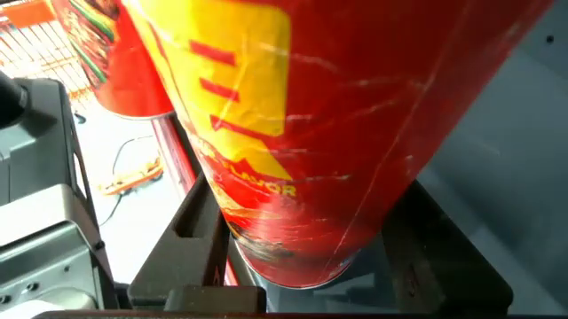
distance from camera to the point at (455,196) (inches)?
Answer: Roughly 7.7 inches.
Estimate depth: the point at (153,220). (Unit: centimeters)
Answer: Roughly 118.8 centimeters.
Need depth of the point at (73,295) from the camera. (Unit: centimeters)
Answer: Roughly 28.9 centimeters.
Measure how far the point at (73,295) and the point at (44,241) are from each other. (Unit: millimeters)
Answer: Roughly 64 millimeters.
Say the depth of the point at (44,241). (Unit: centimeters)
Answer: Roughly 29.9 centimeters.
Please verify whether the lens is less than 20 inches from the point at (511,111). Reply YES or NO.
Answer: YES.
